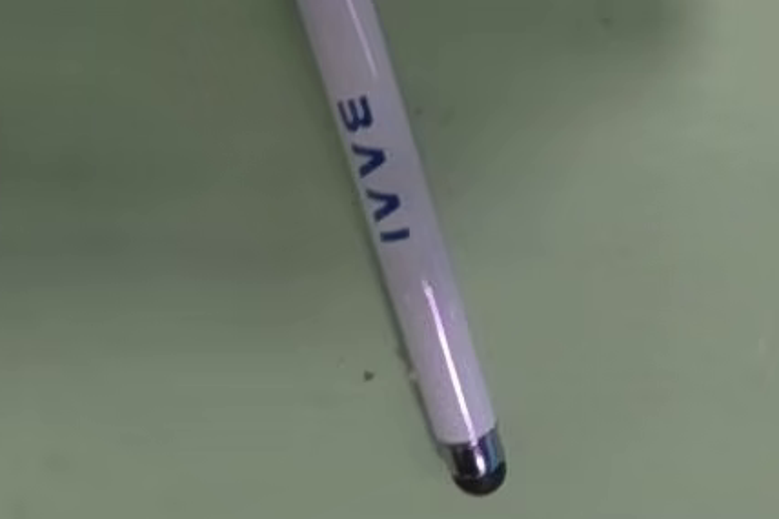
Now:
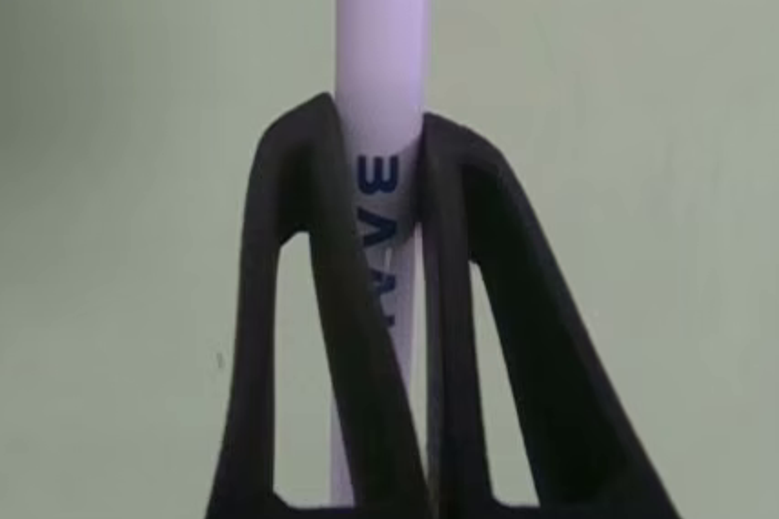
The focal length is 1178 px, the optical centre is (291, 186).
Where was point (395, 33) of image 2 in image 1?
moved
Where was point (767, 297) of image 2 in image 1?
out of view
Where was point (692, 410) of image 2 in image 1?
out of view
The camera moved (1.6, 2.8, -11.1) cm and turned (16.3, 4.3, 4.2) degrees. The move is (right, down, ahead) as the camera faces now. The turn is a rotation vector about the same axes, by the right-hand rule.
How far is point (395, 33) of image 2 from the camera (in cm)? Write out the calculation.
Same point in image 1: it moved, so can't triangulate
Estimated depth ≈ 12.6 cm
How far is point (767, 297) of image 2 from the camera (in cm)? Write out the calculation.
Same point in image 1: out of view, so can't triangulate
Estimated depth ≈ 27.6 cm
